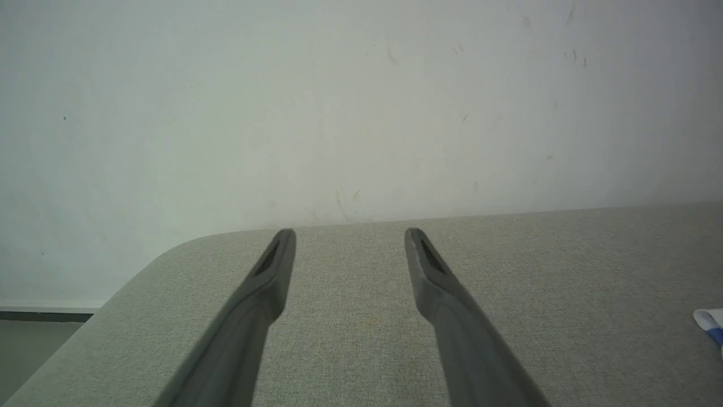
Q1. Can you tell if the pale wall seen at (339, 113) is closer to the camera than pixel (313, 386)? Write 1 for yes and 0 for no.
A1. 0

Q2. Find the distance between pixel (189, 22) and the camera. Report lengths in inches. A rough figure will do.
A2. Roughly 16 inches from the viewpoint.

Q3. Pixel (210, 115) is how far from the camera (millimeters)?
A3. I'd say 491 millimeters.

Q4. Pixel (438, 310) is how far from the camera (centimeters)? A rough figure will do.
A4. Roughly 8 centimeters from the viewpoint.

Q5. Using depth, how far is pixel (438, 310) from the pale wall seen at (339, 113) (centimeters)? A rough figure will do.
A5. Close to 44 centimeters.

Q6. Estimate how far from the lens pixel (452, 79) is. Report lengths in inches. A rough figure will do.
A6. The depth is 17 inches.

